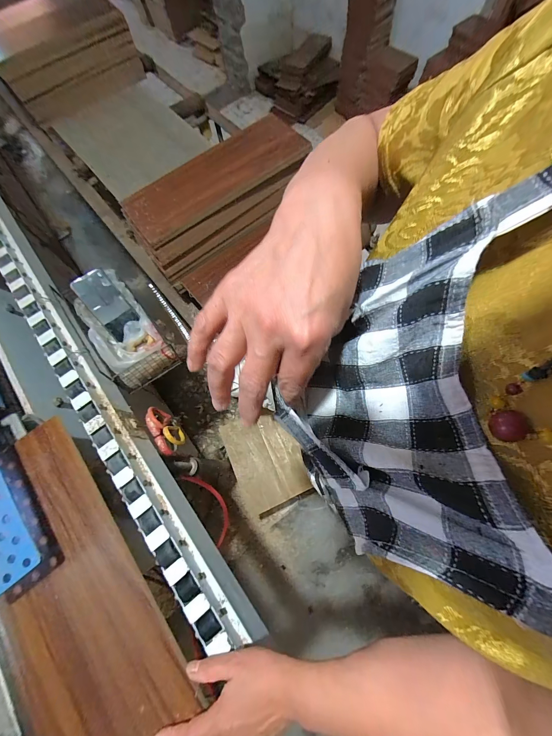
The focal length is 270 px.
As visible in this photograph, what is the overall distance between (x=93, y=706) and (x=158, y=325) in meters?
1.419

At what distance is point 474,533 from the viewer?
5.21 inches

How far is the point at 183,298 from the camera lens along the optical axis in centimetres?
84.0

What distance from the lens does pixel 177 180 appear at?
66.0 centimetres

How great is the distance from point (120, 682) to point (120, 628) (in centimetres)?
5.1

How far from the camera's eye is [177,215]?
63.1 centimetres

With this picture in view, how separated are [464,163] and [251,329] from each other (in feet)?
0.573

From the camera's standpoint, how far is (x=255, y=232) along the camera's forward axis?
786 millimetres

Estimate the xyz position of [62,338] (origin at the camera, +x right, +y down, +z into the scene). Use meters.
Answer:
(-0.395, -0.054, 0.505)

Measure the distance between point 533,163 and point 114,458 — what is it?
527 millimetres

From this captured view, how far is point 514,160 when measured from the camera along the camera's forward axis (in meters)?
0.155

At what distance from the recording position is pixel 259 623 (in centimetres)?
40.4

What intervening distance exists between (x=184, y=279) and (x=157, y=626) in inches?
27.14

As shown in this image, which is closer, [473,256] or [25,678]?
[473,256]

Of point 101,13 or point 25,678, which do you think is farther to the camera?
point 101,13

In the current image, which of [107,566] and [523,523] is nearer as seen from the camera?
[523,523]

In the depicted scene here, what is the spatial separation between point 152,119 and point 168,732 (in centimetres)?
153.8

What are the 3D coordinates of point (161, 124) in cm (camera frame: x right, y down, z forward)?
(-43.3, -92.0, 103.2)

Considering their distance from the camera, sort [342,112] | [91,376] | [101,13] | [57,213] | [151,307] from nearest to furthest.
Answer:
1. [91,376]
2. [101,13]
3. [151,307]
4. [57,213]
5. [342,112]

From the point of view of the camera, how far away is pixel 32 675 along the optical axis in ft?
1.060

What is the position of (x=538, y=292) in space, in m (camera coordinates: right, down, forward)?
(0.138, -0.039, 0.143)

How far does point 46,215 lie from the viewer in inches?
64.72

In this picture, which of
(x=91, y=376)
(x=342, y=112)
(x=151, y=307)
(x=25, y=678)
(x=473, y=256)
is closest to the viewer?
(x=473, y=256)
